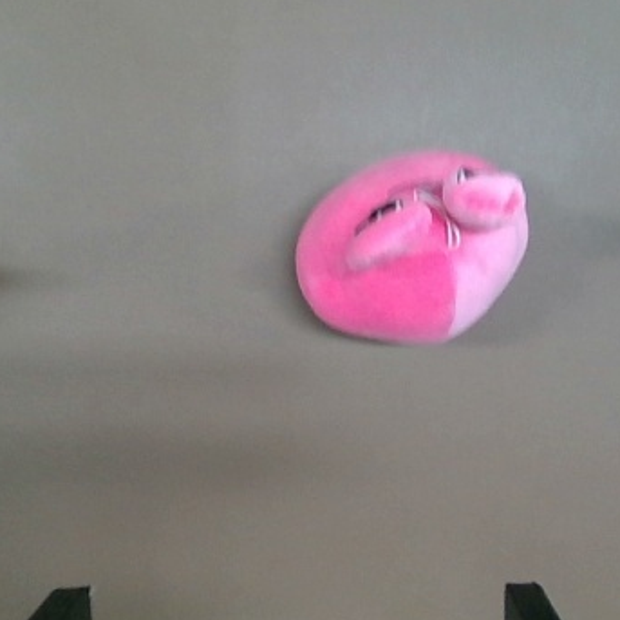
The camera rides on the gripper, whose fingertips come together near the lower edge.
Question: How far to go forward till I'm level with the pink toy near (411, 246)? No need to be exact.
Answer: 13in

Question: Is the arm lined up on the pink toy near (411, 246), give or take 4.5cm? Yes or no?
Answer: No

